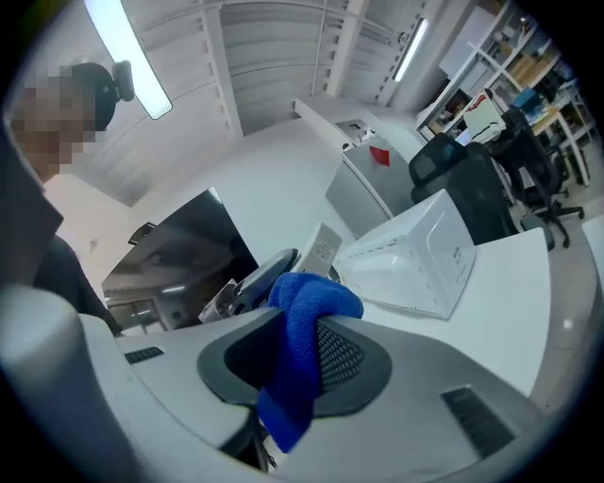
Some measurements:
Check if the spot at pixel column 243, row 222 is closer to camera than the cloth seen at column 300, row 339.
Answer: no
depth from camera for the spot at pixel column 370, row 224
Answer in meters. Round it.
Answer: 1.00
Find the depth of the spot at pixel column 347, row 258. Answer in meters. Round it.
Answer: 0.54
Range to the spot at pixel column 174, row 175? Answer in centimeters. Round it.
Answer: 129
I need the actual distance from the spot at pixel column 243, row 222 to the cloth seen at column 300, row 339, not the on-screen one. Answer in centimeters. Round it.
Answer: 127
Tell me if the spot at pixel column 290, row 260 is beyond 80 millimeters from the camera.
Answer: yes
